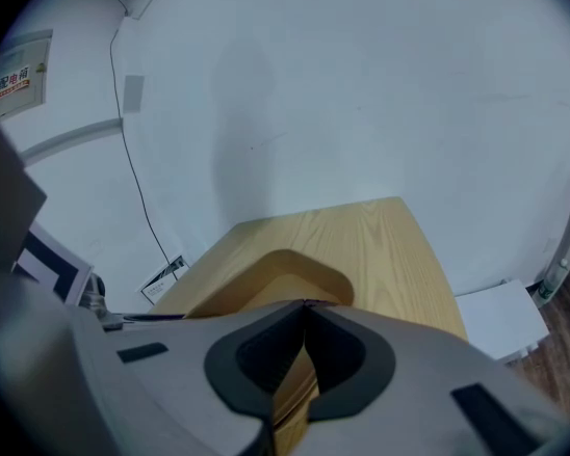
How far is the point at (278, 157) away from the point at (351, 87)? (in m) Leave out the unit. 0.269
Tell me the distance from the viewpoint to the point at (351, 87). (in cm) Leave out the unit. 27.1
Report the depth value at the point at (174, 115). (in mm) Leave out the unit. 492
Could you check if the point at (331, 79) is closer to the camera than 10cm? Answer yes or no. No
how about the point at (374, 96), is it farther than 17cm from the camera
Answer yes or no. Yes
